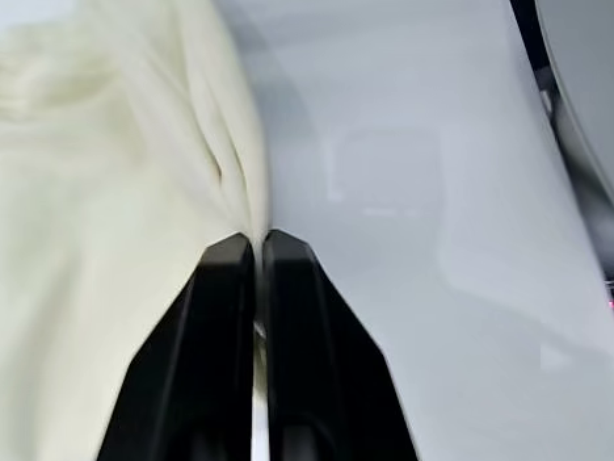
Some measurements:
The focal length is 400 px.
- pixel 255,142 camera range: 3.8 in.
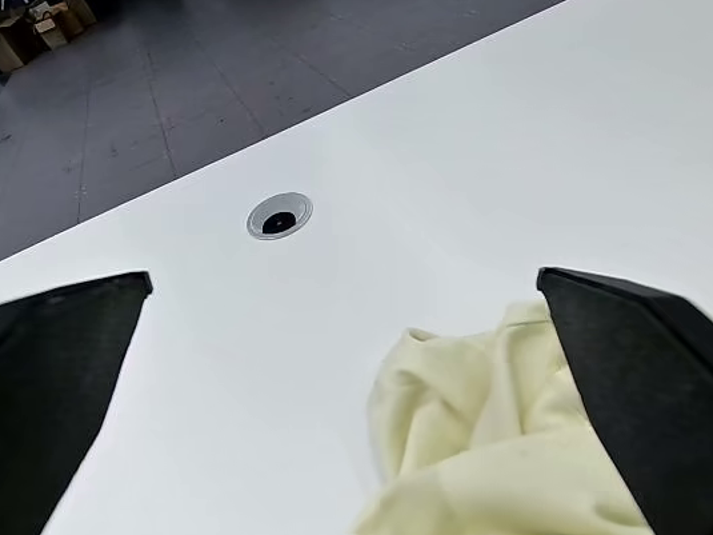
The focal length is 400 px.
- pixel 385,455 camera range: 8.5 in.
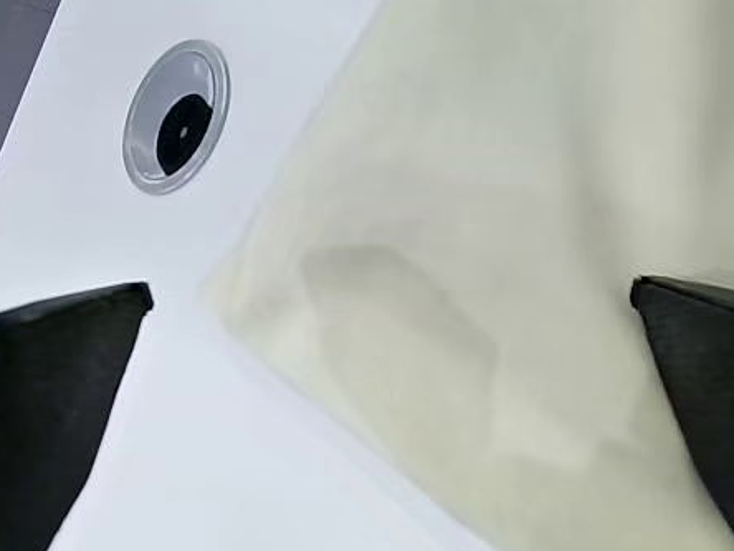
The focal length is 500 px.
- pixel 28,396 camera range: 2.9 in.
